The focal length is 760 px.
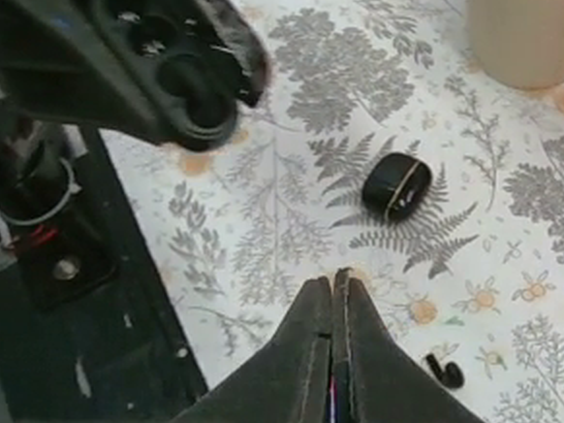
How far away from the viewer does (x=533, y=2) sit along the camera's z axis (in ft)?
1.704

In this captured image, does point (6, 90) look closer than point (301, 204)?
Yes

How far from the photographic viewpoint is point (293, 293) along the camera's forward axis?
55.3 cm

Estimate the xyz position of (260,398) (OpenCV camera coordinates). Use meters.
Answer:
(-0.002, 0.021, 0.087)

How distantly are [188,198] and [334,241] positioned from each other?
126mm

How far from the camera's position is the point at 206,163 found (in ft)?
2.063

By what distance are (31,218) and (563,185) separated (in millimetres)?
404

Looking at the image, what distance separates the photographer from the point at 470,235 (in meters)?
0.547

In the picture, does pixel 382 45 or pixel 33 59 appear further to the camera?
pixel 382 45

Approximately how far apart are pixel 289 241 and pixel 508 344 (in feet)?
0.579

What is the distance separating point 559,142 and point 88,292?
377 mm

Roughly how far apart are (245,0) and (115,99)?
1.582 feet

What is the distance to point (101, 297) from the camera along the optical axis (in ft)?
1.931

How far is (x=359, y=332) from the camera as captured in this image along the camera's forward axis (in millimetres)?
110

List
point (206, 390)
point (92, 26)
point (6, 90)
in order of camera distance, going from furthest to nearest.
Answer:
point (206, 390), point (6, 90), point (92, 26)

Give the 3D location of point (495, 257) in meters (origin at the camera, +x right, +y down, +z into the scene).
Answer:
(0.153, 0.032, 0.535)

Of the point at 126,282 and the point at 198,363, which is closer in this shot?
the point at 198,363

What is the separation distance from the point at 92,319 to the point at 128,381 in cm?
6.0

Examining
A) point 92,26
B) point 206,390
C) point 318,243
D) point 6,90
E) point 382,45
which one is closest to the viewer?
point 92,26

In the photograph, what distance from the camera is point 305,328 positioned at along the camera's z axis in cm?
11.2

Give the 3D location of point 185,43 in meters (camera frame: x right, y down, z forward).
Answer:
(-0.032, -0.057, 0.260)

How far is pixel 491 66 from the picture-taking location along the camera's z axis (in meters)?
0.605

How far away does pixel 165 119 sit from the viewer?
25.4 centimetres
